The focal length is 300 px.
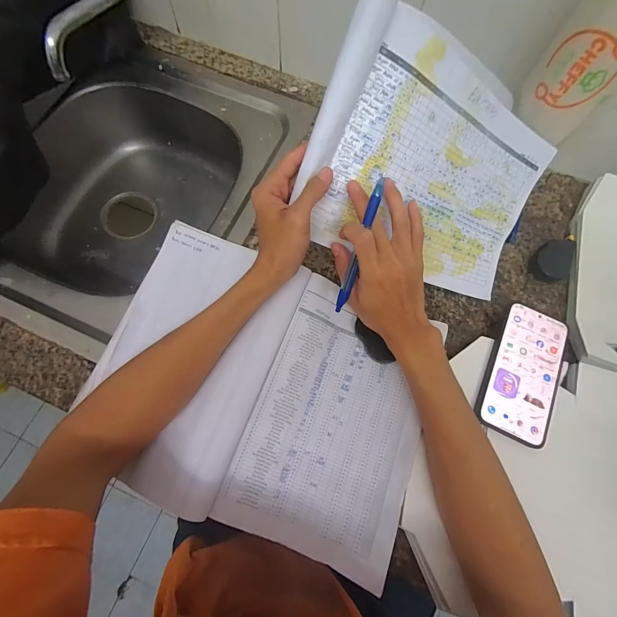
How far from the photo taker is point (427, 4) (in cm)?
36.7

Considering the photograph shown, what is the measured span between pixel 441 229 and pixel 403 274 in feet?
0.41

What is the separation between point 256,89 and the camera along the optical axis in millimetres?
510

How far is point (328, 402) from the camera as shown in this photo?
0.36m

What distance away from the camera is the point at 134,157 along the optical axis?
0.61 m

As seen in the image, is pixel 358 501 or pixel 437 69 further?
pixel 358 501

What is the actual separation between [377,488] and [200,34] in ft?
2.53

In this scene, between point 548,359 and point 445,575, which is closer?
point 445,575

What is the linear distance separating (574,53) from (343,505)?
0.53 meters

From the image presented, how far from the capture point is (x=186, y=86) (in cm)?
52.2

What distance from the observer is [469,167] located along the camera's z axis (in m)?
0.35

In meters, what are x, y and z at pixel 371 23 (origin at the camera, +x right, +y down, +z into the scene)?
(0.050, -0.226, 0.235)

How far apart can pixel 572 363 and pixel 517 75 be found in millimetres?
361

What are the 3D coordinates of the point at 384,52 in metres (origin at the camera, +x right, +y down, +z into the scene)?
(0.067, -0.224, 0.258)

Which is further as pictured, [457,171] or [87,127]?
[87,127]

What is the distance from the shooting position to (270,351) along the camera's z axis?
35.3 cm

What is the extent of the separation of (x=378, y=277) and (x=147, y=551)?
4.307 feet

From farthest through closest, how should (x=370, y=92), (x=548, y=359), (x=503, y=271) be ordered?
(x=503, y=271) > (x=548, y=359) > (x=370, y=92)

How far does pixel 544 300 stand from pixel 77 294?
2.126 feet

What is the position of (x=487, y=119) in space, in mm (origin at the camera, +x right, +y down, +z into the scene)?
(197, -207, 325)

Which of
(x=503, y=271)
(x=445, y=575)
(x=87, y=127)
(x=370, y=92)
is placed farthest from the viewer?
(x=87, y=127)

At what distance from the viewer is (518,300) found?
408mm

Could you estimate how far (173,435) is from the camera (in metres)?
0.32
